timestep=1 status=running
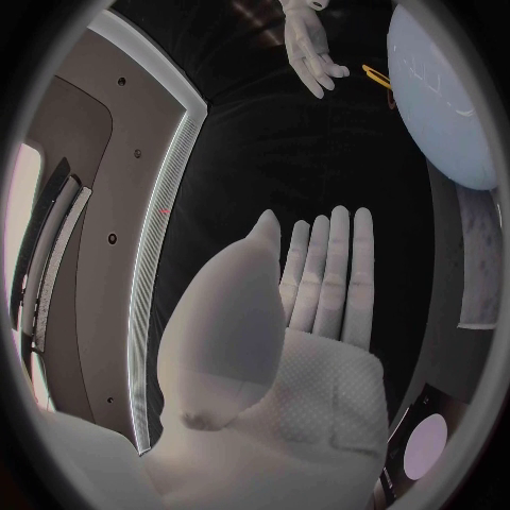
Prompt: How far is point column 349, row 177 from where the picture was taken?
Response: 55.2cm

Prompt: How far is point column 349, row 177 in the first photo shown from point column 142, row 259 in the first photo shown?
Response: 153.9cm

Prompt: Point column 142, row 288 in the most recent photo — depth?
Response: 105.6cm

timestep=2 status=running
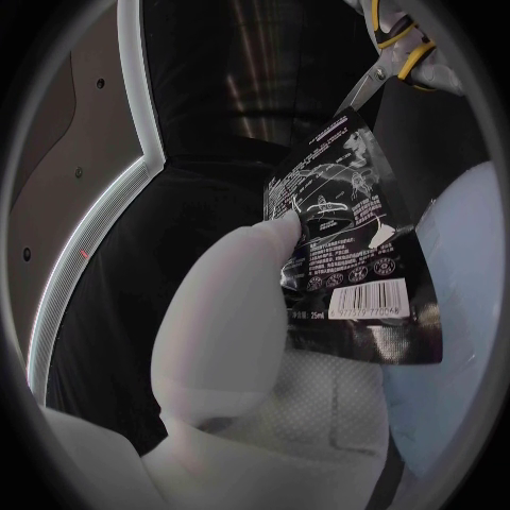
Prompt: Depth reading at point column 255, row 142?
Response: 94.3cm

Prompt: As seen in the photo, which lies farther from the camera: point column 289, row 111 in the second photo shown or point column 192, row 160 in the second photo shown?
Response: point column 192, row 160 in the second photo shown

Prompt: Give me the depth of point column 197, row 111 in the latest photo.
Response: 82.0cm

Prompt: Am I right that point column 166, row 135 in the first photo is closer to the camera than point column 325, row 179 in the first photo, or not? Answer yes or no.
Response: no

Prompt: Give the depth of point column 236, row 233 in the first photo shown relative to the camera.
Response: 80.7cm

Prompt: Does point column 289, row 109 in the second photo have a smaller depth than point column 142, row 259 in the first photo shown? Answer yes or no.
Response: yes

